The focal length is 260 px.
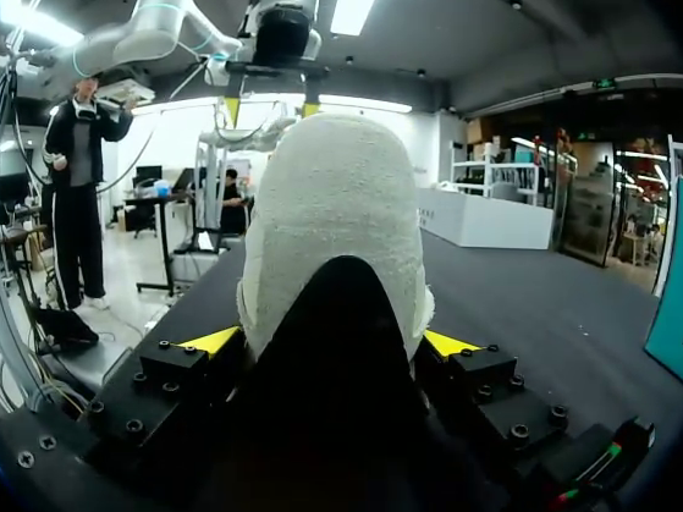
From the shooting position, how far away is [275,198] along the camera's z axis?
82mm

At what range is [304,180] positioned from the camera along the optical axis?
0.08 meters

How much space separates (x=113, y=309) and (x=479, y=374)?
7.002 ft

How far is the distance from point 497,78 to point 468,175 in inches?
77.82

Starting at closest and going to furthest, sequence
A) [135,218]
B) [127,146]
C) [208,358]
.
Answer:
[208,358]
[135,218]
[127,146]

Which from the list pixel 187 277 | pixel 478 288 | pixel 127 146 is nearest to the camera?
pixel 478 288

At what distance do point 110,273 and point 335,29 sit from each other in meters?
3.35

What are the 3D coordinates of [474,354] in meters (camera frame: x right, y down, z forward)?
(0.047, 0.035, 0.077)

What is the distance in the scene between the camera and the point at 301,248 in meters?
0.08

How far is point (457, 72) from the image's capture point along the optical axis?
3566 mm

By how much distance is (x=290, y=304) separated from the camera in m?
0.08

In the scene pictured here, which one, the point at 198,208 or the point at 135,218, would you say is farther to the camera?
the point at 135,218

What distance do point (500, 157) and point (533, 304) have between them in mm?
4217

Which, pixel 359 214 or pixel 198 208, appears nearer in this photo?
pixel 359 214

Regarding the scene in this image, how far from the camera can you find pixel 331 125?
0.08 m

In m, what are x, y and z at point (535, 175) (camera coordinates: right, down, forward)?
(2.454, -0.962, 2.454)

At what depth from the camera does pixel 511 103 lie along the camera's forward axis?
3.08 metres

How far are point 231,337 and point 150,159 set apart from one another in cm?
574.9

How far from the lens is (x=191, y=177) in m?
1.90

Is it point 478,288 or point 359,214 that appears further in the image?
point 478,288

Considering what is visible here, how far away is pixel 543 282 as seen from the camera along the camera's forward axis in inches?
10.75

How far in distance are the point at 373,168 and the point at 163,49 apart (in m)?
0.56

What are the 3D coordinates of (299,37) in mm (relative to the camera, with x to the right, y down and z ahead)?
(-49, -271, 234)
